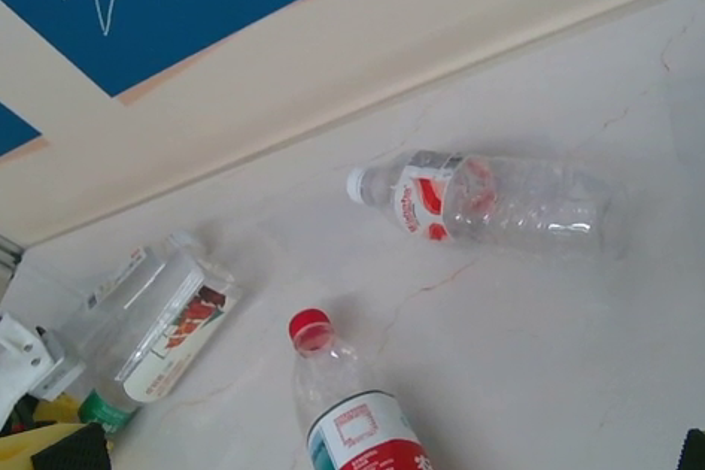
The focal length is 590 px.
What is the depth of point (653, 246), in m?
0.377
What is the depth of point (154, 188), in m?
0.770
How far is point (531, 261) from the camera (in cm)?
41.6
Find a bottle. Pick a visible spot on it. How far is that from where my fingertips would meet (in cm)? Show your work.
Where the fingertips would meet: at (393, 455), depth ≈ 9.4 cm
Bottle: at (528, 205), depth ≈ 37.4 cm
Ahead = object depth - fingertip depth = 37.4 - 9.4 = 28.0 cm
Right of the fingertips ≈ 9.0 cm
Down from the fingertips ≈ -6.0 cm
Total distance = √(ahead² + right² + down²) = √(28.0² + 9.0² + (-6.0)²) = 30.0 cm
